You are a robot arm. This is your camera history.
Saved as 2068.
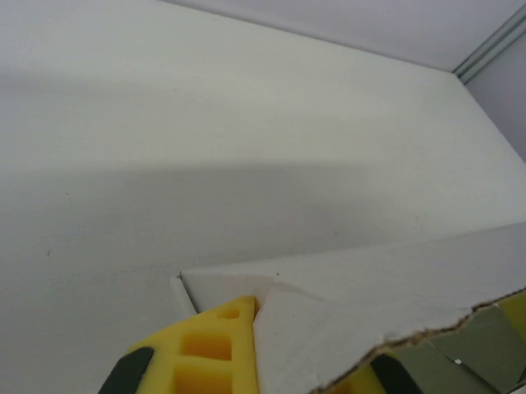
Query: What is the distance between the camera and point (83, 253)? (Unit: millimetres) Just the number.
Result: 175
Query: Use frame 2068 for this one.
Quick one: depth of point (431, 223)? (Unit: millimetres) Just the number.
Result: 330
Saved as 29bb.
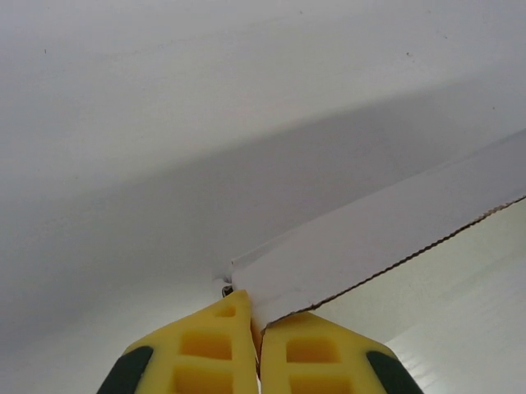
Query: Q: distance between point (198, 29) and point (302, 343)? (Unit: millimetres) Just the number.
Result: 244
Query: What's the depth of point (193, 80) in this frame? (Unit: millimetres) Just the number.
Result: 233
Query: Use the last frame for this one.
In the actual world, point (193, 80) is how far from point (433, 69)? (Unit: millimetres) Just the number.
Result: 199
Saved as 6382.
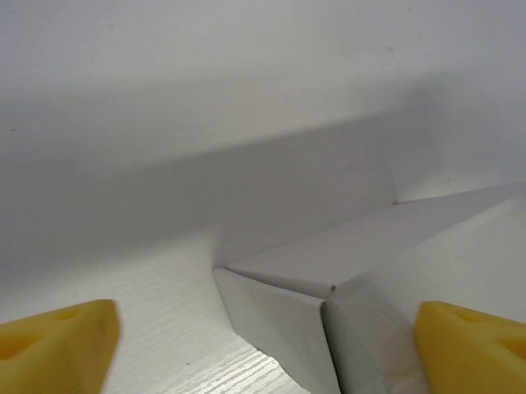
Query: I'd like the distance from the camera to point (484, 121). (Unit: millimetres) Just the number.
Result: 321
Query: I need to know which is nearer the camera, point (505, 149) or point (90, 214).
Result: point (90, 214)
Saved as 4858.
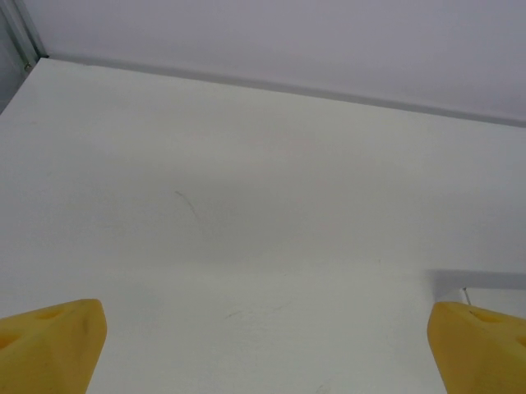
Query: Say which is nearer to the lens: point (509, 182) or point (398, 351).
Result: point (398, 351)
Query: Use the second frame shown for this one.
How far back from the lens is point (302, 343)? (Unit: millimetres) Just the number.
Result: 70
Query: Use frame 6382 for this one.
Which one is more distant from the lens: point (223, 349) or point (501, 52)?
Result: point (501, 52)
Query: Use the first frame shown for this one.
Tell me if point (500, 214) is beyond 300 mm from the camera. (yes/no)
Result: Yes
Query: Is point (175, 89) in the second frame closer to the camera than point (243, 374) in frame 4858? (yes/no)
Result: Yes
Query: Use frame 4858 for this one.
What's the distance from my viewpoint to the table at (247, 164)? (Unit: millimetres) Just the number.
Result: 400
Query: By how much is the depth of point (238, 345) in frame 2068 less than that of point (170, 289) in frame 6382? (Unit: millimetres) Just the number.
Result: 105
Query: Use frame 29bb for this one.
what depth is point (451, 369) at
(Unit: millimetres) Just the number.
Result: 205
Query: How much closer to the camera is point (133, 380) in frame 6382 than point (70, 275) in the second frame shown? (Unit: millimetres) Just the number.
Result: 30
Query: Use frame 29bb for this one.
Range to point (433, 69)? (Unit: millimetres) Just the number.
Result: 268
